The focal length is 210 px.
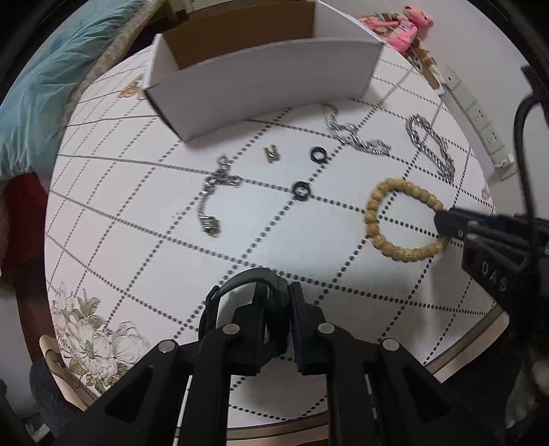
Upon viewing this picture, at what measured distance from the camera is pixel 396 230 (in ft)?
0.461

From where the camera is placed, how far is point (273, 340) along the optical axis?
11.0 cm

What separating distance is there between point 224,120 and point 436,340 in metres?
0.262

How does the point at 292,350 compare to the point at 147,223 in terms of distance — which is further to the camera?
the point at 147,223

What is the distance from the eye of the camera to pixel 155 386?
0.045 m

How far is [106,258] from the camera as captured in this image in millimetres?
145

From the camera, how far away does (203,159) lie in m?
0.157

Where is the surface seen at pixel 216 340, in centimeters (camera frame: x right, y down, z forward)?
(-2.3, 4.2, 7.2)

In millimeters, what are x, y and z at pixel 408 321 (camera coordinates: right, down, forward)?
(100, 67, 127)

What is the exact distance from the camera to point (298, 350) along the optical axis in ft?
0.236

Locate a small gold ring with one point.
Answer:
(271, 152)

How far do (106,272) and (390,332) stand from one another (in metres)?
0.241

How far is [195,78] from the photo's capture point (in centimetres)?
10.6

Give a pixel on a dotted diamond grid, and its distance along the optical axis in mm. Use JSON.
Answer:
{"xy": [137, 240], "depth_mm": 147}

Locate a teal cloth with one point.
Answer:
[42,95]

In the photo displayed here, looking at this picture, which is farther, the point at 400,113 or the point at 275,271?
the point at 400,113

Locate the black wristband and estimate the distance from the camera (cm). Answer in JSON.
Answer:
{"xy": [278, 302], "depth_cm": 10.5}

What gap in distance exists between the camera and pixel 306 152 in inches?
6.09

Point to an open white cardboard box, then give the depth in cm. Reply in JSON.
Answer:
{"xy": [260, 72], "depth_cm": 11.9}

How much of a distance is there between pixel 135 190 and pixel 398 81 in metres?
0.311

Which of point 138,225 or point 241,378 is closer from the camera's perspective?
point 241,378

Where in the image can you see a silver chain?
(356, 137)

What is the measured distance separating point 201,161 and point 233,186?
38 millimetres
